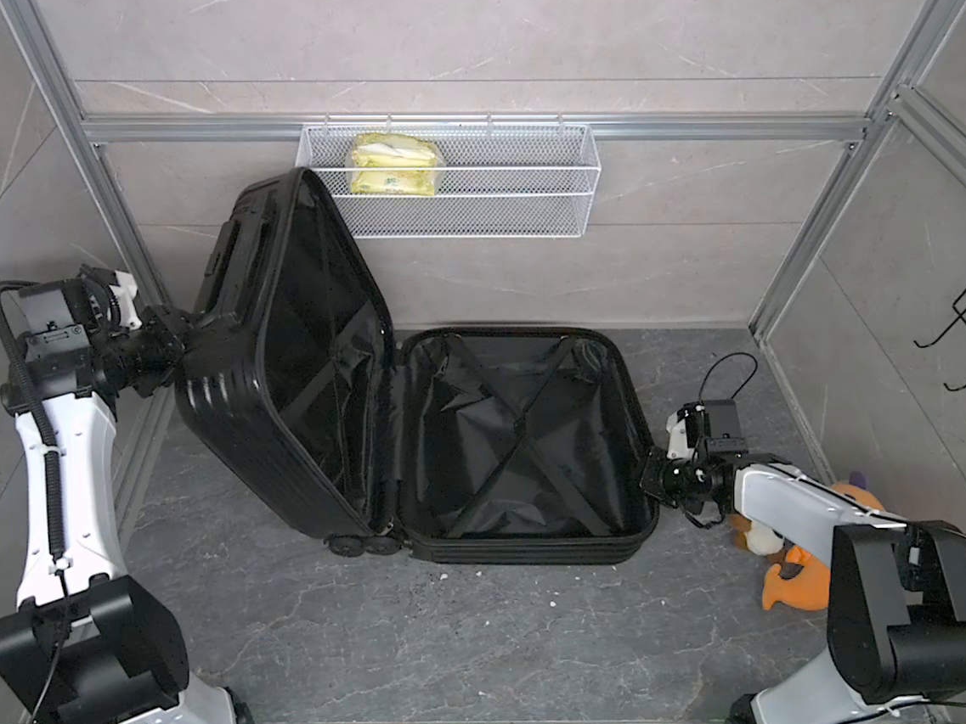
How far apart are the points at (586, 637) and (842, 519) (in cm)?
43.3
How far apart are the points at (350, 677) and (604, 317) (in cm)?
82.2
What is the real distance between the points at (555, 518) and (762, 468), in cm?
36.4
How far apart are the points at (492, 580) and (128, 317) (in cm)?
60.2
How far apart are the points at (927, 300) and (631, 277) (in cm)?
45.2
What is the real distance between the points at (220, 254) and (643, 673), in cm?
76.5
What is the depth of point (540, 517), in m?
0.958
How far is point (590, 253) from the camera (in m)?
1.137
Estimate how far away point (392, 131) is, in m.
0.926
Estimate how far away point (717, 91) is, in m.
0.911
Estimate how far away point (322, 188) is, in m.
0.862
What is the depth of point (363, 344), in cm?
106.1
